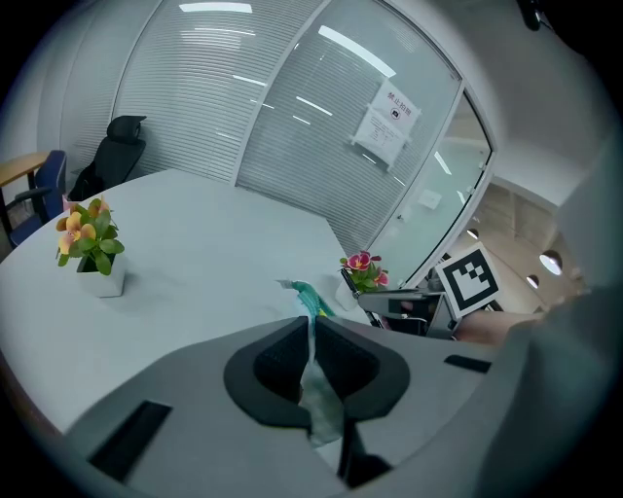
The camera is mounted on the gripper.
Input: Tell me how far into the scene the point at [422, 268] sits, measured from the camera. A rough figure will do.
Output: 63in.
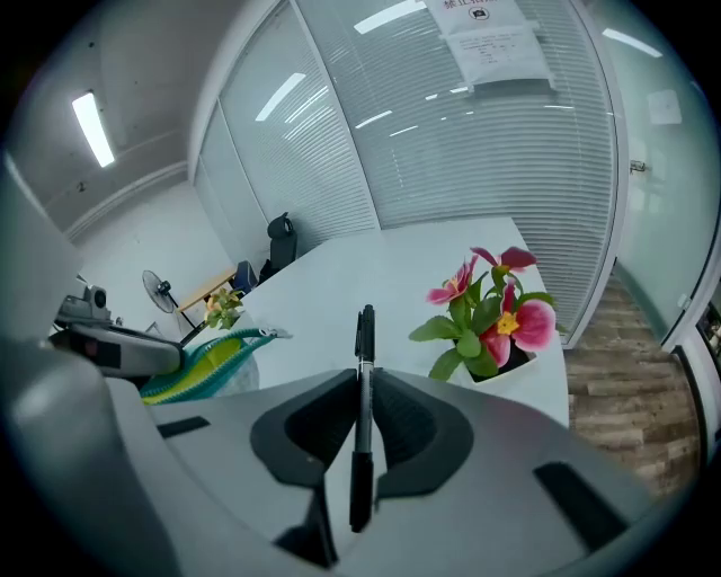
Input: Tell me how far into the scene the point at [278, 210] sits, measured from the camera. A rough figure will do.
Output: 47in.
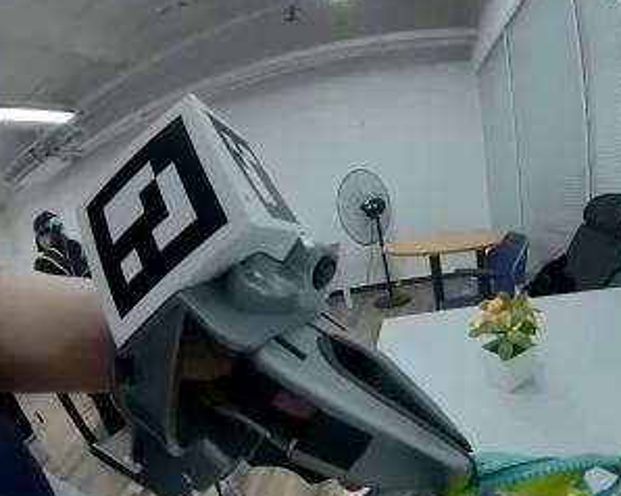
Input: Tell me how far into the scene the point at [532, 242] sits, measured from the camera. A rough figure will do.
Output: 76in.
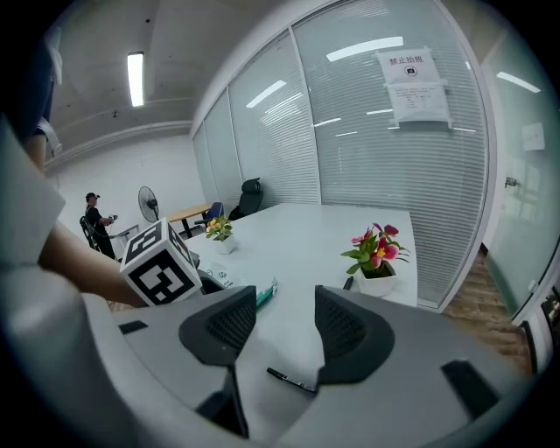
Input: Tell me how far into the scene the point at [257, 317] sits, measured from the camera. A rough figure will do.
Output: 9in.
